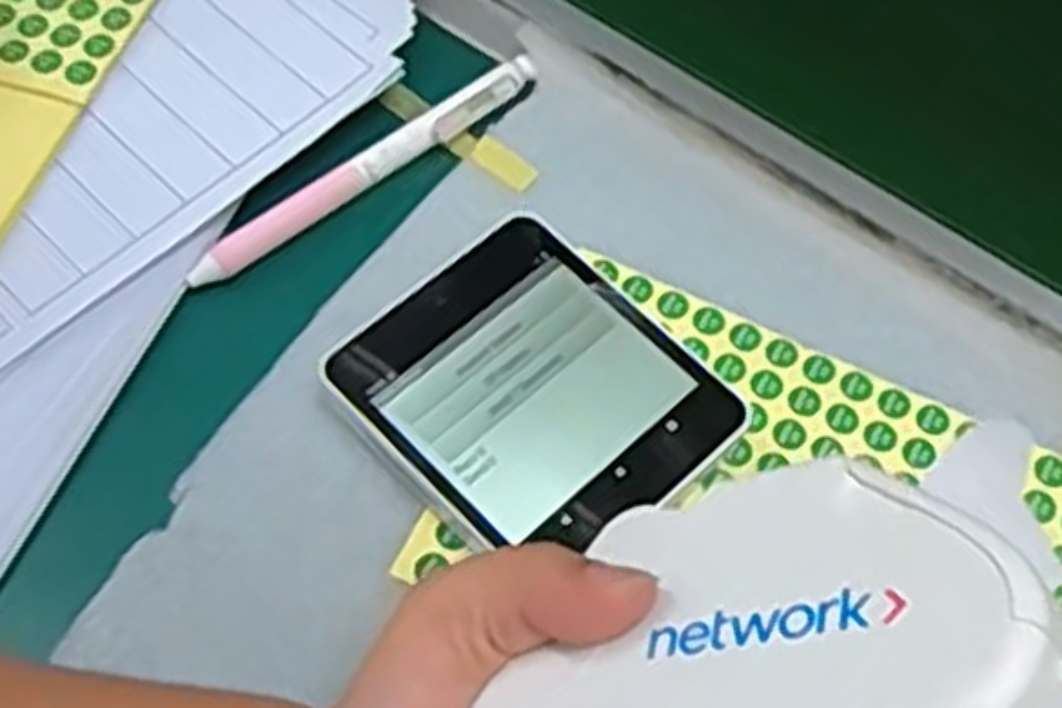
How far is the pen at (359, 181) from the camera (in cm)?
41.8
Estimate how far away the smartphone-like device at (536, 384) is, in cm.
37.0
